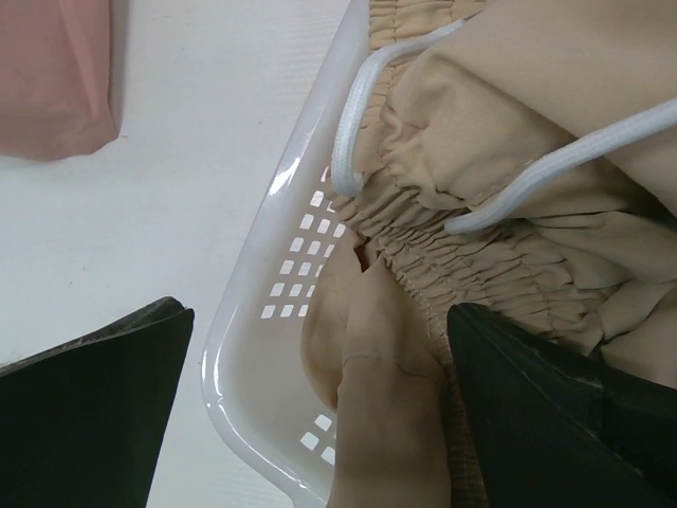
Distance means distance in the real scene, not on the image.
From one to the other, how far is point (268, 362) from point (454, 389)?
8.5 cm

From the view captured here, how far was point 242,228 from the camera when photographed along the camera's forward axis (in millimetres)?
295

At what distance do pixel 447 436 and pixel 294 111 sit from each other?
0.214 meters

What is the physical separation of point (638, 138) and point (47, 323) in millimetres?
393

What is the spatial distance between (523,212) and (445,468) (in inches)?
2.93

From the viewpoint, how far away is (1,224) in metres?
0.357

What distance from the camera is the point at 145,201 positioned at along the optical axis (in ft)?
1.036

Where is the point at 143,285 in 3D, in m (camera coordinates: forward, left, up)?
(0.318, 0.138, -0.022)

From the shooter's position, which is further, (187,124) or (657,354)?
(187,124)

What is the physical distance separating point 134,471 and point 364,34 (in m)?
0.153

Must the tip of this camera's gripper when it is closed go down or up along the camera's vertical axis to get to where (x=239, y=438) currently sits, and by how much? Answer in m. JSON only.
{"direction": "down", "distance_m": 0.055}

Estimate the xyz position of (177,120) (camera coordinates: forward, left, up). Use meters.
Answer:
(0.307, 0.110, 0.091)

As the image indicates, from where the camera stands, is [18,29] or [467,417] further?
[18,29]

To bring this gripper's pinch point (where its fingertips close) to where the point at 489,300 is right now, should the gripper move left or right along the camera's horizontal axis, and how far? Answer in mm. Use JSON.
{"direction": "right", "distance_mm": 47}

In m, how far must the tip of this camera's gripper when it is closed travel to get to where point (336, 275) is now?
0.039

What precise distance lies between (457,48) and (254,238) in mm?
105

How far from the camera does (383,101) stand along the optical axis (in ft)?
0.383

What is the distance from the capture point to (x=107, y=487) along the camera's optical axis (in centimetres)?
9.2

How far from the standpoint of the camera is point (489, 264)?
0.118 meters

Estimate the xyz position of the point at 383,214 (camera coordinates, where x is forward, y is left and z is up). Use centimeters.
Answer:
(12.7, -1.2, 1.1)

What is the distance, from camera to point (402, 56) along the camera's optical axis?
0.392 ft

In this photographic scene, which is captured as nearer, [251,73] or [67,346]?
[67,346]

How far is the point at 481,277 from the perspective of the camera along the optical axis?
12.1cm

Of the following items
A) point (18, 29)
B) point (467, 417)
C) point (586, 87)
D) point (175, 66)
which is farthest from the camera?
point (175, 66)

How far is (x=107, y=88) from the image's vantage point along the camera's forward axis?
30.8 centimetres

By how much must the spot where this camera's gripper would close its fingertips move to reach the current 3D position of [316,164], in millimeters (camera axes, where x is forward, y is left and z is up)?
(24, 1, 51)

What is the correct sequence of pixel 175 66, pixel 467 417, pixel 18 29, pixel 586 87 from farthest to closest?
pixel 175 66 → pixel 18 29 → pixel 467 417 → pixel 586 87
